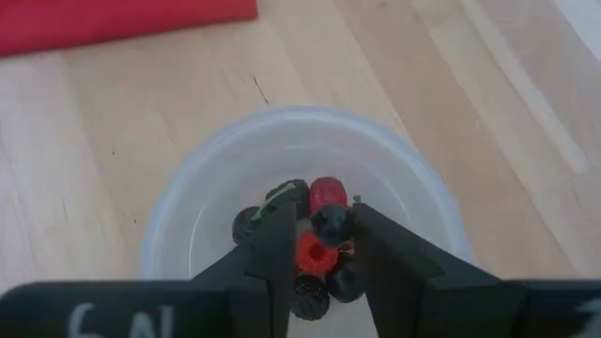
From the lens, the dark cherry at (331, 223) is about 9.5 centimetres away.
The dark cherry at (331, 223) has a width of 1.4 centimetres.
